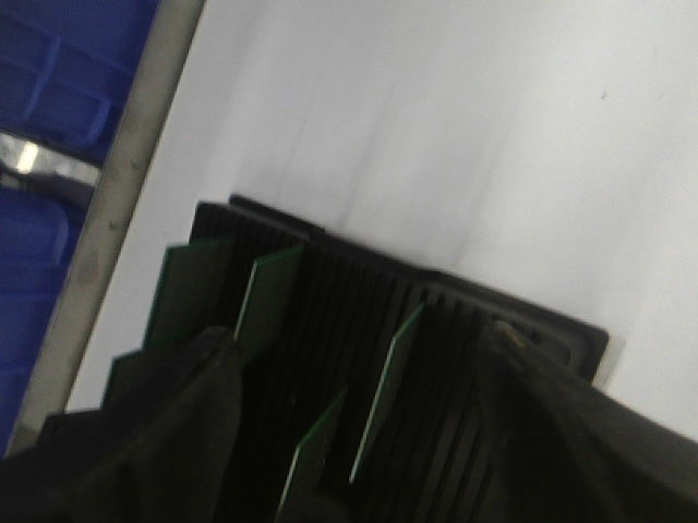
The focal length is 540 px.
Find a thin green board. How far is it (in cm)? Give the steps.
Location: (273, 275)
Opposite edges: (249, 359), (280, 250)
Span in the image = √((280 − 249)² + (359 − 250)²) = 113 px
Real span ≈ 5.6 cm
Depth = focal length × real span / span in the image = 540 × 5.6 / 113 = 26.8 cm
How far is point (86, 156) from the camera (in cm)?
42.4
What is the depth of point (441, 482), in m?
0.254
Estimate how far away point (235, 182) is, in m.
0.391
